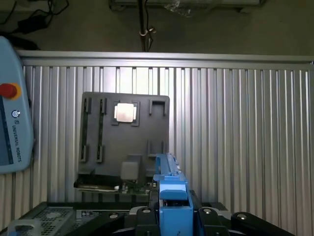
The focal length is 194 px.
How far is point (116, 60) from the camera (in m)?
0.465
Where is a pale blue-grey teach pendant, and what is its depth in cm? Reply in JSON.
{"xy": [12, 123], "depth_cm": 41.4}
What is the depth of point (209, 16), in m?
1.323
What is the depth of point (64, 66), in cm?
45.8
